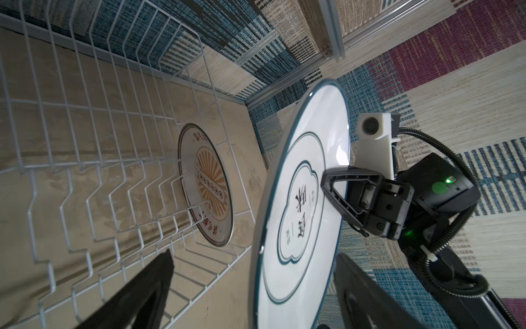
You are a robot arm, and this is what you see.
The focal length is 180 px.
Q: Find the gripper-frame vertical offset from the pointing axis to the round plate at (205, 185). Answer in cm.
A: down by 10.5
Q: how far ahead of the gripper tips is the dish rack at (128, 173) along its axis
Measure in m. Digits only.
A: 0.216
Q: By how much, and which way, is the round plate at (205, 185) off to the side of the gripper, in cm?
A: left by 8.3
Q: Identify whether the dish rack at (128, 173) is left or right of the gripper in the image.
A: left
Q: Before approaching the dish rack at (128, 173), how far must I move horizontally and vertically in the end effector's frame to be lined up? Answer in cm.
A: left by 21.1 / down by 7.5
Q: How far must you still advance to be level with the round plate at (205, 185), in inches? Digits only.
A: 8.8
